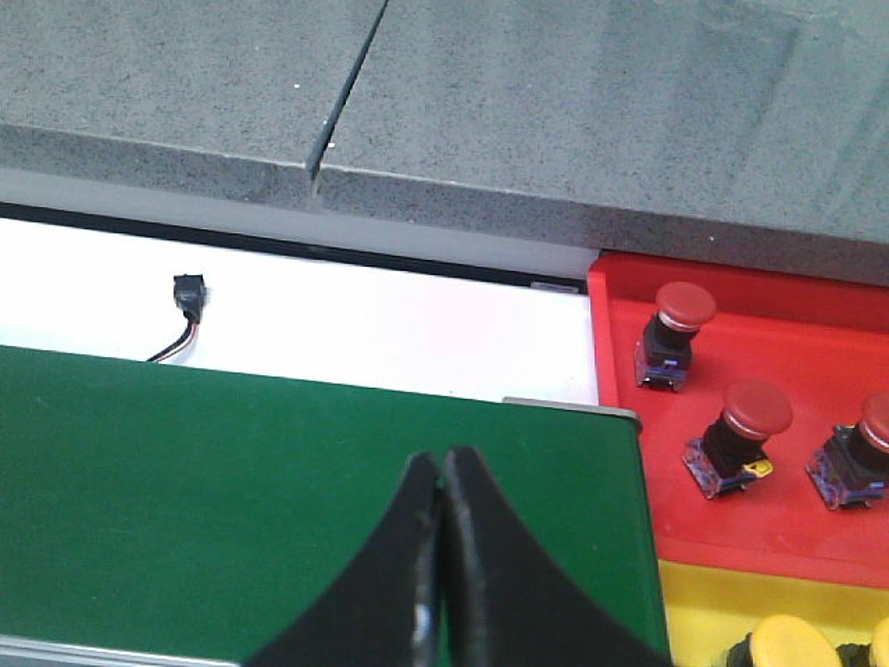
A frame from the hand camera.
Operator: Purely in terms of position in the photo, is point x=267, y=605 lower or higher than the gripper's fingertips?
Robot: Lower.
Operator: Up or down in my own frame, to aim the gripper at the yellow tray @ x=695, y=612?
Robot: Down.
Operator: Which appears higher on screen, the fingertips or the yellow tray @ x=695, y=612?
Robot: The fingertips.
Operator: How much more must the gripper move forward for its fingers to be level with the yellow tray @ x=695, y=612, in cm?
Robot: 20.1 centimeters.
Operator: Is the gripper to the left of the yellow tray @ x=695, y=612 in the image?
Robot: Yep.
